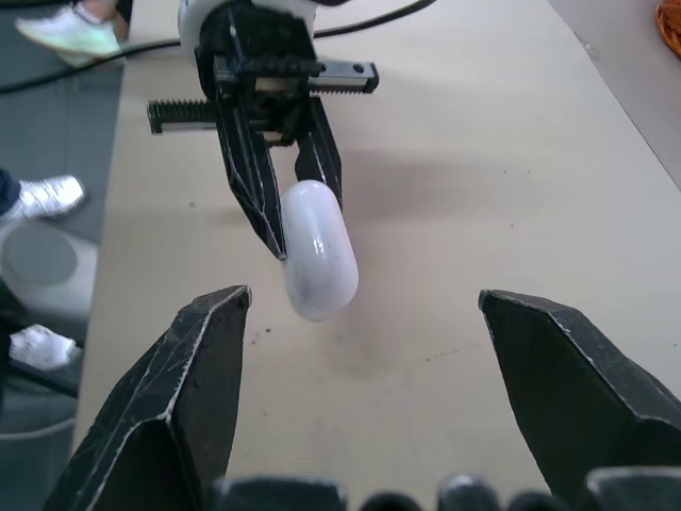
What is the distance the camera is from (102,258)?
220mm

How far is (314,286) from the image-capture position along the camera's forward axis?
0.461 feet

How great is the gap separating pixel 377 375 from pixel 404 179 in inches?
5.00

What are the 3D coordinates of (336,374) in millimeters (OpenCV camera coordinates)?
(-3, 56, 201)

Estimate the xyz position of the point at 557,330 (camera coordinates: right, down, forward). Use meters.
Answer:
(0.037, 0.013, 0.072)

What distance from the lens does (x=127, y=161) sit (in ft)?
0.836

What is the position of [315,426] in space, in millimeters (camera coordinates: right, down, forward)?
(-12, 76, 189)

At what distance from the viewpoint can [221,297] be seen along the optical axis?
86 millimetres

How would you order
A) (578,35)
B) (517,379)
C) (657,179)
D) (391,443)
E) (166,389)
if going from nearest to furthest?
(166,389), (517,379), (391,443), (657,179), (578,35)

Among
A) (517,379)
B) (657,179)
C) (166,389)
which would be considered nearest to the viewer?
(166,389)

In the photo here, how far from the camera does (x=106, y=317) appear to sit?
0.672 feet

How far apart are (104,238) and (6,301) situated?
0.155m

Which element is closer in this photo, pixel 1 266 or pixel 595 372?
pixel 595 372

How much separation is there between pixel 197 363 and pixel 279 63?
13.9 centimetres

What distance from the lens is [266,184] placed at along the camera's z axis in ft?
0.535

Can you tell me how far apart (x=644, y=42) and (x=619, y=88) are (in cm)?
8.2

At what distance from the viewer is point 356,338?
0.212 metres

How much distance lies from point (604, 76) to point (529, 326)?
360 mm

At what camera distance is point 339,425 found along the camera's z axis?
0.190 meters

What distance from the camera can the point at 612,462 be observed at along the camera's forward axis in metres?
0.062

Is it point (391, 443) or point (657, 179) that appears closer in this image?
point (391, 443)

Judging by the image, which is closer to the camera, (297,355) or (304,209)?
(304,209)

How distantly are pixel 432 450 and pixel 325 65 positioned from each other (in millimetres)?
177
